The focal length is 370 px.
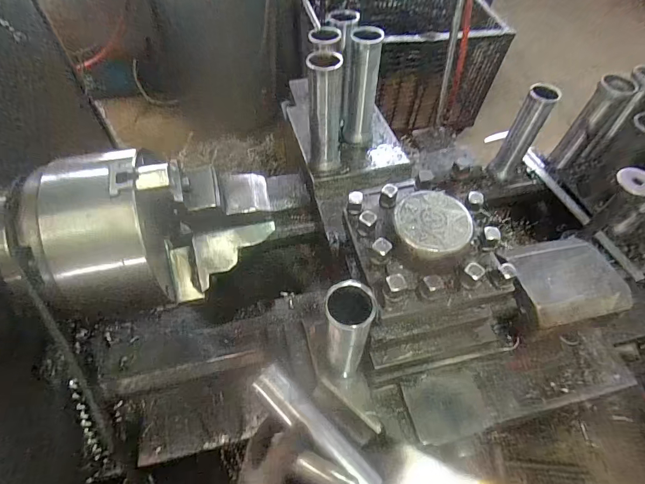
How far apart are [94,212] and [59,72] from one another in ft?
1.51

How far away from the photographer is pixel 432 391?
48.5 centimetres

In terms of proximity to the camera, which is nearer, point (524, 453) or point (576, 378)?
point (576, 378)

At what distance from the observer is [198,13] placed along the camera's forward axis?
2.08m

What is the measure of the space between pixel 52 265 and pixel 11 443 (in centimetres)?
21.1

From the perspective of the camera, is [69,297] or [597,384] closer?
[69,297]

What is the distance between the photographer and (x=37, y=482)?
44.1 cm

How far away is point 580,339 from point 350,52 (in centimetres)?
54.8

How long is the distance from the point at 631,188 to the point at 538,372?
29.6 centimetres

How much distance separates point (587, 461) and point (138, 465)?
136.6cm

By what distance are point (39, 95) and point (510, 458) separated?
1531mm

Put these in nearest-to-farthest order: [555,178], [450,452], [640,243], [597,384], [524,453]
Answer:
[450,452], [597,384], [640,243], [555,178], [524,453]

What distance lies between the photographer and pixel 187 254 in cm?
49.3

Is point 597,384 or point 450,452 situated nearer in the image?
point 450,452

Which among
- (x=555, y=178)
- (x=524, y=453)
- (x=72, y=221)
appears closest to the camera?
(x=72, y=221)

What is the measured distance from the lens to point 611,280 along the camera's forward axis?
0.49 metres

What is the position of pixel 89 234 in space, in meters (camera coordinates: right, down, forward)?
(-0.243, -0.008, 0.387)

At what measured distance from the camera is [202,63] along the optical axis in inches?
87.05

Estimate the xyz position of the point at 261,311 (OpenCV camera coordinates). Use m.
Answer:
(-0.098, 0.111, 0.599)

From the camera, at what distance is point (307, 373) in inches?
20.41

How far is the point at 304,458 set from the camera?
37.8 centimetres

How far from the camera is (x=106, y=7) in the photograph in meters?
1.99

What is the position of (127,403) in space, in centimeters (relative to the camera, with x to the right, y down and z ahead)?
(-29.4, 24.4, 56.2)
